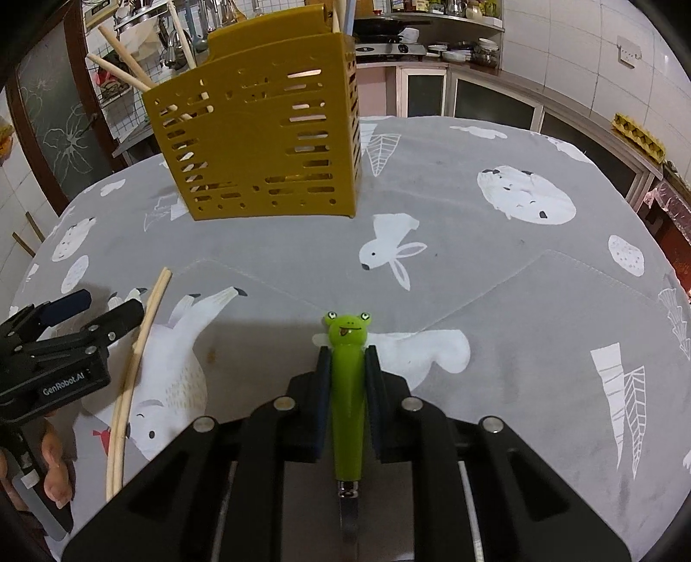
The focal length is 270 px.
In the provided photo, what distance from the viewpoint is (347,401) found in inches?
4.04

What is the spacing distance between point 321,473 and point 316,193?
0.562 feet

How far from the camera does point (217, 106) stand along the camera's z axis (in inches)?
5.10

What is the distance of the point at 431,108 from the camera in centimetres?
111.4

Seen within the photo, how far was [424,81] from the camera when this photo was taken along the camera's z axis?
0.973 meters

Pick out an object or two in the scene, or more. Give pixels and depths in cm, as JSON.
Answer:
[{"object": "green frog-handled utensil", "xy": [347, 381], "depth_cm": 10.6}, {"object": "yellow slotted caddy", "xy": [263, 129], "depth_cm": 14.4}, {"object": "bench", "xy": [496, 268], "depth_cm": 15.1}]

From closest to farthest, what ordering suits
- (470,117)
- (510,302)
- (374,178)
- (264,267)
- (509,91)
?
1. (510,302)
2. (264,267)
3. (374,178)
4. (509,91)
5. (470,117)

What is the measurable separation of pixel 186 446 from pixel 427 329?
0.119 m

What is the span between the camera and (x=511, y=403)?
10.2 centimetres

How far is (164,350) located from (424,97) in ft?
4.671

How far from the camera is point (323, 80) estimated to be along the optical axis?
0.118 m

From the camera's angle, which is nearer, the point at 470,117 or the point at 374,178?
the point at 374,178

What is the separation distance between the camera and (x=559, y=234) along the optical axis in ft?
0.542

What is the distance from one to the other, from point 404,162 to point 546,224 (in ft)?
0.466

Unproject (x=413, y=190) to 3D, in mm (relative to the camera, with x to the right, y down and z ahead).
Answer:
(54, -75, 202)

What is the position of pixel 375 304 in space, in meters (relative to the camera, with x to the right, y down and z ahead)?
(0.016, 0.011, 0.144)

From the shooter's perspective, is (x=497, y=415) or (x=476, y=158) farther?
(x=476, y=158)

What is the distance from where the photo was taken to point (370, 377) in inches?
3.65
